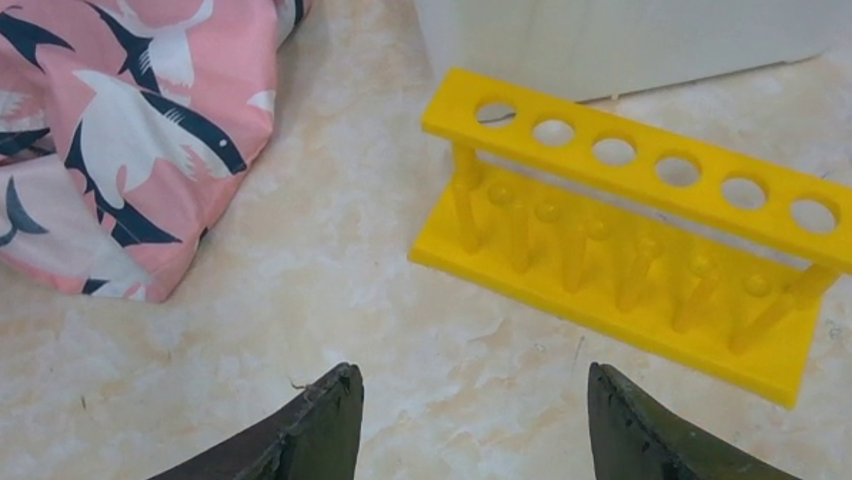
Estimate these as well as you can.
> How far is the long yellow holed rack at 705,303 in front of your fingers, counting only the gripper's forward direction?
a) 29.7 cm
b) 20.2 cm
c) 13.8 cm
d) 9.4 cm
c)
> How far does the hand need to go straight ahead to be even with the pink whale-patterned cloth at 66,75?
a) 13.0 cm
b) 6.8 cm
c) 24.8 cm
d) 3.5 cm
c)
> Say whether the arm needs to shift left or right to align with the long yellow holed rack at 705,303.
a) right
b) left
a)
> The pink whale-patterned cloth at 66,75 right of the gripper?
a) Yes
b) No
b)
